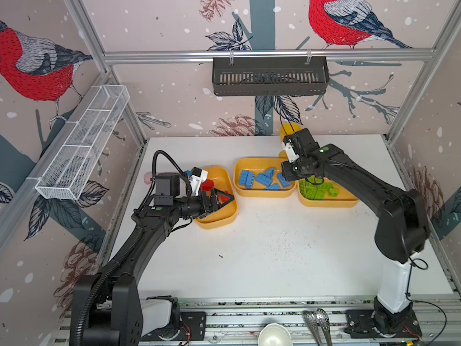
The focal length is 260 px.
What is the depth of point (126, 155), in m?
1.20
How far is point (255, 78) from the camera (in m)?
1.10
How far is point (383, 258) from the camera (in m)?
0.59
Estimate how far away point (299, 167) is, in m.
0.77
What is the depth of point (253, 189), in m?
1.06
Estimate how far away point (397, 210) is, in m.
0.50
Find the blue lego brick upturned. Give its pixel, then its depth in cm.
(246, 177), 106.8 cm
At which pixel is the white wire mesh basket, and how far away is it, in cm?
(93, 121), 87.2 cm
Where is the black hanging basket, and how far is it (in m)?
(308, 75), 0.979 m
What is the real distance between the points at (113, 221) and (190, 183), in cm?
47.0
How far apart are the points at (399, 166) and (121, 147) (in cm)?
126.1
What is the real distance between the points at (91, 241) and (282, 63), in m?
0.93
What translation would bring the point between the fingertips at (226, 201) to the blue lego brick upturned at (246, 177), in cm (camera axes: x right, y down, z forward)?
5.7, -5.9, 24.6
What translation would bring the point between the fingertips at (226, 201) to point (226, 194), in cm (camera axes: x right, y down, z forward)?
0.3, -2.7, -5.2
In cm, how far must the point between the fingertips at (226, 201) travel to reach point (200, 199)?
10.4
